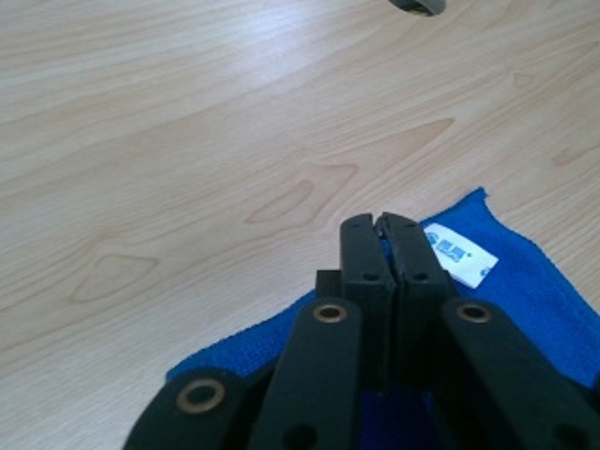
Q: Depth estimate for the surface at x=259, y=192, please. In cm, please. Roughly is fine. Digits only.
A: 18
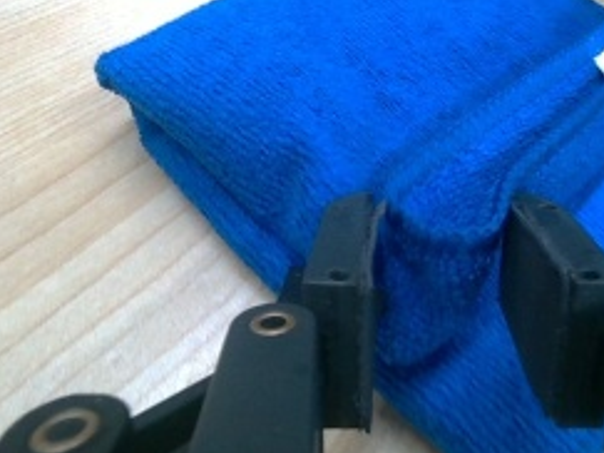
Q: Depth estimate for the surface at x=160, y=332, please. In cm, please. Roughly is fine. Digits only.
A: 13
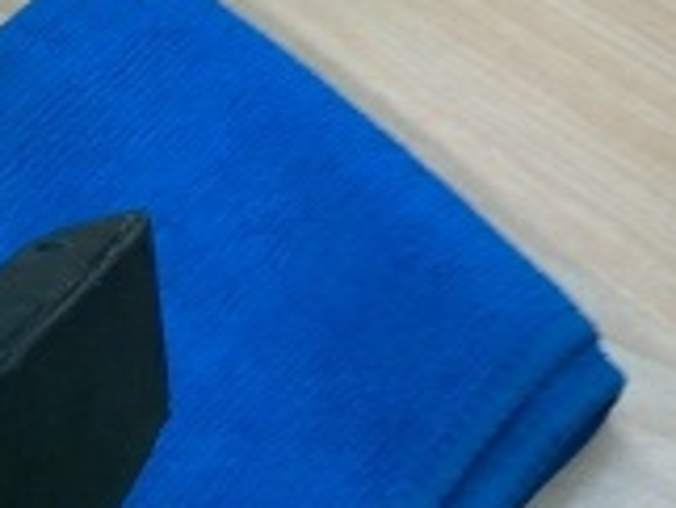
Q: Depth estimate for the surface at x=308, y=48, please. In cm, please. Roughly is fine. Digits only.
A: 22
